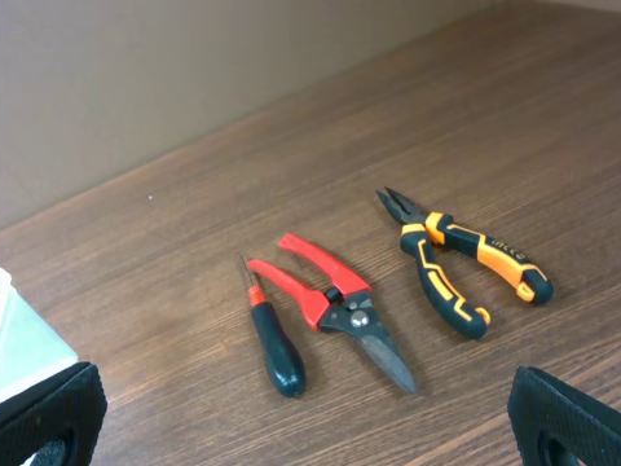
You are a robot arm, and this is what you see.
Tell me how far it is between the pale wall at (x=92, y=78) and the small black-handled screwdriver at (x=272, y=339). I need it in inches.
around 17.0 in
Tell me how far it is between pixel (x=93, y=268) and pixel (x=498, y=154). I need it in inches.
around 16.1 in
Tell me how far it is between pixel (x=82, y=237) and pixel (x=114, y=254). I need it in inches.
around 3.0 in
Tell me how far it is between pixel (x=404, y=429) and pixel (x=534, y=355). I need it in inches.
around 3.3 in
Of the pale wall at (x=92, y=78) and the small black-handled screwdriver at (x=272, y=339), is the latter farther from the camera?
no
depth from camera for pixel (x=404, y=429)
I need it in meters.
around 0.226 m
